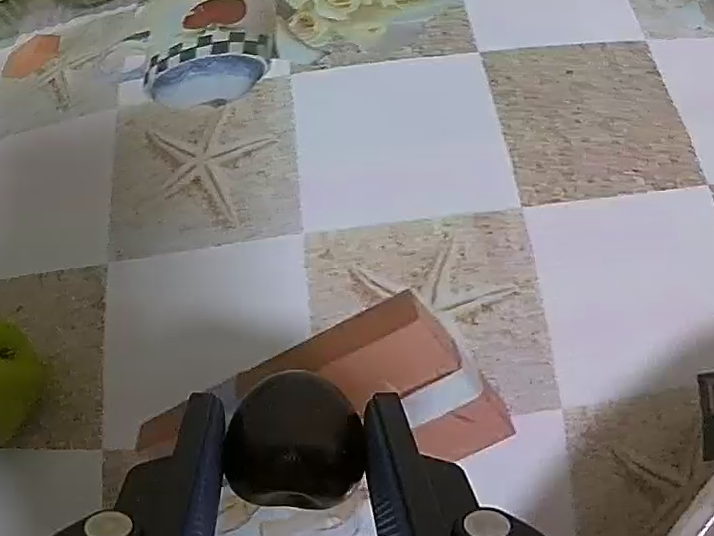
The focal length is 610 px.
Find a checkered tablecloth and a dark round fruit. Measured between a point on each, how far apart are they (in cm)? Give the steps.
Checkered tablecloth: at (391, 129), depth: about 19.2 cm
Dark round fruit: at (296, 453), depth: about 11.2 cm
Offset in the image plane: about 8.4 cm
Depth offset = 19.2 - 11.2 = 8.0 cm
Total distance = sqrt(offset in the image plane^2 + depth offset^2) = sqrt(8.4^2 + 8.0^2) = 11.6 cm
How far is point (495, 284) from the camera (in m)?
0.17
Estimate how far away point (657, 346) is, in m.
0.15
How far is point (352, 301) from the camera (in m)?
0.17
